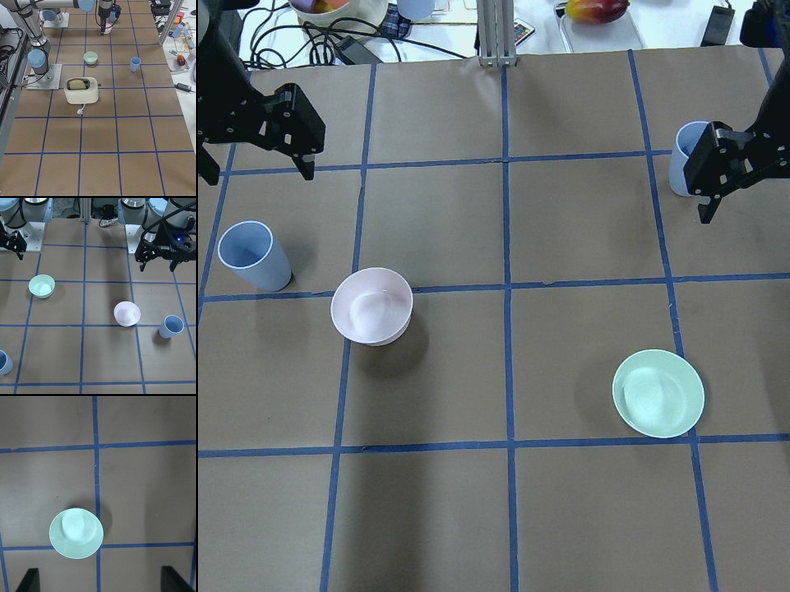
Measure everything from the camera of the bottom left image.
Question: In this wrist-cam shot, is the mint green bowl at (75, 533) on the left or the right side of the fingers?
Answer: left

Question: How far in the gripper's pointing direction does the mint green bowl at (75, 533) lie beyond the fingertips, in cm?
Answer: 31.9

